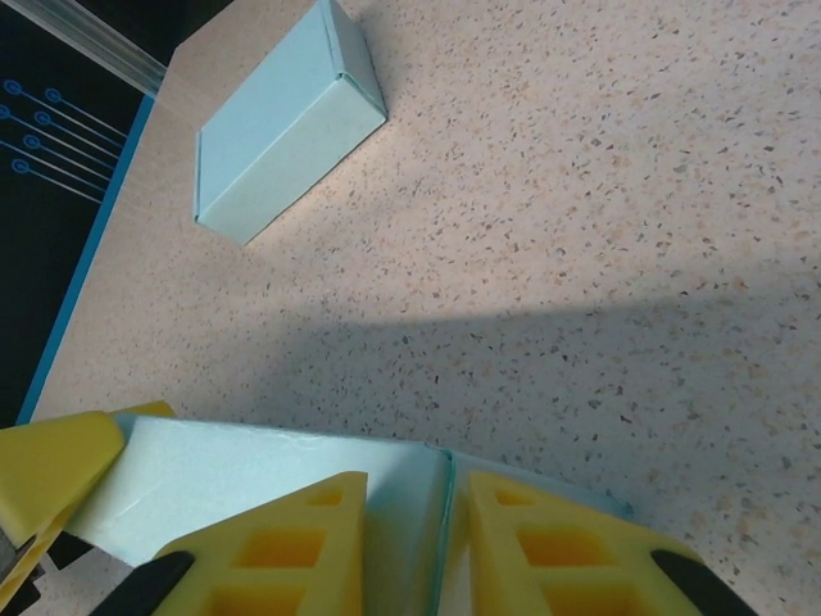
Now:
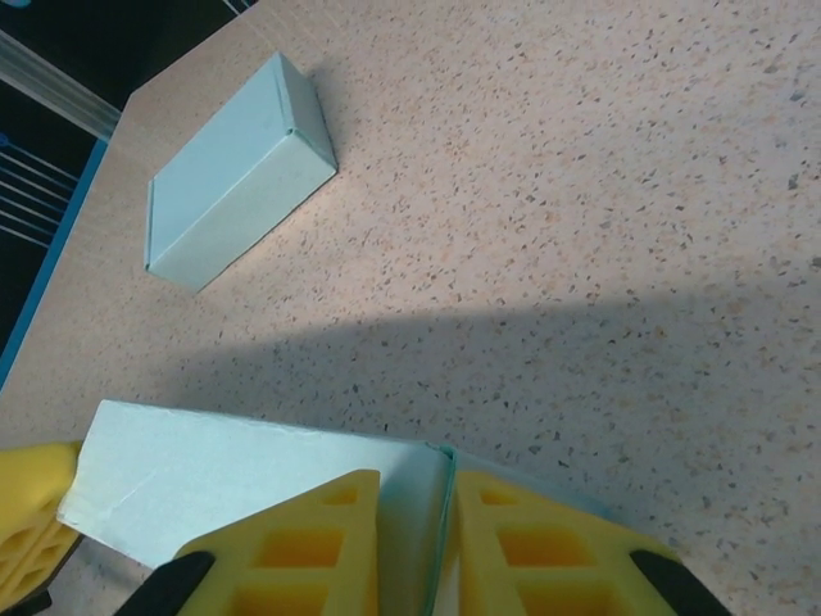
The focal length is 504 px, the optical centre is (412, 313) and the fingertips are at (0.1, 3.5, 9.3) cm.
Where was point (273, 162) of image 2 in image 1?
[321, 110]
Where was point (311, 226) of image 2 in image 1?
[359, 176]
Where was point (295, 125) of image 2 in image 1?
[345, 68]
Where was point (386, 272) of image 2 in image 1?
[438, 222]
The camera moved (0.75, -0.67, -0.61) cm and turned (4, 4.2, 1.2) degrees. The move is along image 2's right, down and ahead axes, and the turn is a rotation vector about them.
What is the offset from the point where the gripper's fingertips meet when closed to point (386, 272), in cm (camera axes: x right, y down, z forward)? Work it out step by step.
Same point in image 1: (438, 222)
Lens distortion: small
Corrected for the turn = (438, 222) rotated by (-4, -4.2, -1.2) degrees = (399, 258)
Parallax in y = 258 - 272 = -14 px
Pixels from centre = 258 - 313 = -55 px
Depth = (focal length * move down - pixels from centre * move ahead) / parallax = (504 * (-0.67) - (-55) * (-0.61)) / (-14) = (-337.68 - 33.55) / (-14) = -371.23 / (-14) = 26.5 cm
Right of the camera = (x - centre x) * depth / focal length = (386 - 412) * 26.5 / 504 = -1.4 cm
Down from the camera = (y - centre y) * depth / focal length = (272 - 313) * 26.5 / 504 = -2.2 cm
From the fingertips = (right, down, depth) - fingertips = (-1.4, -2.2, 26.5) - (0.1, 3.5, 9.3) = (-1.5, -5.7, 17.2) cm
Between the fingers? no
